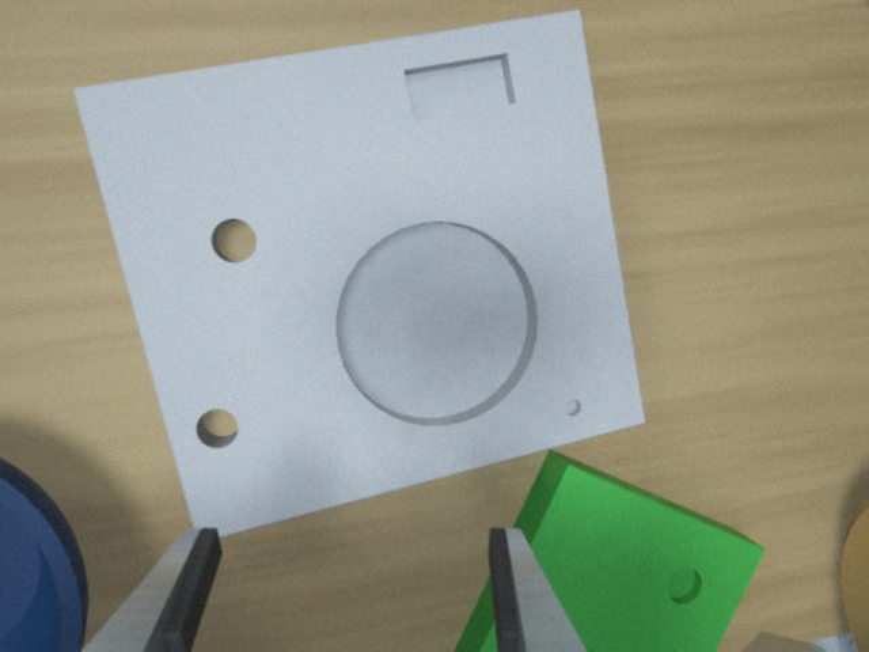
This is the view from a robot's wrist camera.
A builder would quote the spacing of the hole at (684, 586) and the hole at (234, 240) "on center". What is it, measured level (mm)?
156
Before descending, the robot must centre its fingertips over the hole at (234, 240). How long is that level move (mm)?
51
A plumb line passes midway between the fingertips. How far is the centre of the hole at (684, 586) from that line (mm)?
111
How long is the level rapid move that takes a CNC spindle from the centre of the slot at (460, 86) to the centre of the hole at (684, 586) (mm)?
151
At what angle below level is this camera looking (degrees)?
77
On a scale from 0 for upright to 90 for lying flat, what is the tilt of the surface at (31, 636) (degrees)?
42
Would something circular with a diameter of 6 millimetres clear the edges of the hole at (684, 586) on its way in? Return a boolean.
true
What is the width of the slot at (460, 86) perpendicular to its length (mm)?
12
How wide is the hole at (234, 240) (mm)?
11
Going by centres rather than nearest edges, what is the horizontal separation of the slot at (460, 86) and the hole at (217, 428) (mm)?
104
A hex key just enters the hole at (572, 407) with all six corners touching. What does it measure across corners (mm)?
5
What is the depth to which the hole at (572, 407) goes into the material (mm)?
3
